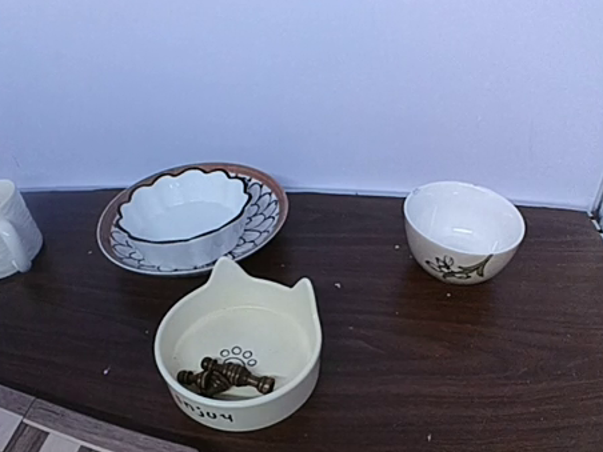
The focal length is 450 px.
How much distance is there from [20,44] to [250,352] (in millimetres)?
518

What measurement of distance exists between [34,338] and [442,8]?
0.545 meters

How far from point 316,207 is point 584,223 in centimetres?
34.8

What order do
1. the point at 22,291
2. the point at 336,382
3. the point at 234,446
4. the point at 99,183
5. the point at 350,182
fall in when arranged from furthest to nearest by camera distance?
1. the point at 99,183
2. the point at 350,182
3. the point at 22,291
4. the point at 336,382
5. the point at 234,446

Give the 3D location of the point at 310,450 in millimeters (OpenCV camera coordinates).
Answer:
(8, 156, 291)

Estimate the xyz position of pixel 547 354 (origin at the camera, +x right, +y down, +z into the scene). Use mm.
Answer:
(219, 108, 348)

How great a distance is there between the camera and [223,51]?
19.79 inches

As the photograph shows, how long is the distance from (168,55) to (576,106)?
0.506 m

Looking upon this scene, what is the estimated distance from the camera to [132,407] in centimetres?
31.7

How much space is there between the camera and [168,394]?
1.078ft

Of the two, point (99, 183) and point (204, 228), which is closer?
point (204, 228)

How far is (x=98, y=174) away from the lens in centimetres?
61.7

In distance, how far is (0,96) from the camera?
1.817 feet

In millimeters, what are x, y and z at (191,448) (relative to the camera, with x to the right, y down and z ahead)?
(-71, 146, 266)

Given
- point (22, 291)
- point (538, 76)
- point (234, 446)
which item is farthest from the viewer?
point (538, 76)

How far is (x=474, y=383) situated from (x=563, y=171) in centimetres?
35.5

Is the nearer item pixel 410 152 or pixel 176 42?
pixel 176 42

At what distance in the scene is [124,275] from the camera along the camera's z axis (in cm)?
44.8

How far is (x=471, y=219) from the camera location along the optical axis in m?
0.446

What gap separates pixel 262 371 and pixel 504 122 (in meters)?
0.410

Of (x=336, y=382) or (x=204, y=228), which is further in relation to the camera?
(x=204, y=228)

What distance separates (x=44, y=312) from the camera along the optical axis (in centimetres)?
40.1

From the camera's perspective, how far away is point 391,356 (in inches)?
14.02
